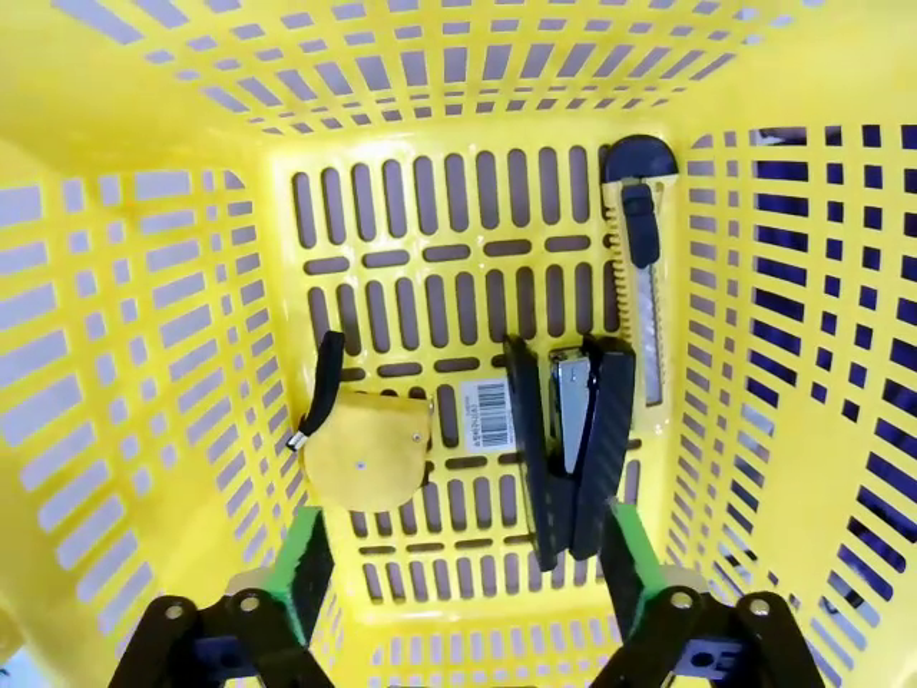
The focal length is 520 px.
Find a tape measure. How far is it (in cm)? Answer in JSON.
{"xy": [366, 449], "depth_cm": 23.7}
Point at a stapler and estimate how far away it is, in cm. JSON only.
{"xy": [572, 446], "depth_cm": 23.9}
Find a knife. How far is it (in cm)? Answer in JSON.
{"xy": [645, 244], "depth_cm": 21.7}
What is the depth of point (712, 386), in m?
0.21
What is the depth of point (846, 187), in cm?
11.9
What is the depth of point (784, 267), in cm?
15.7
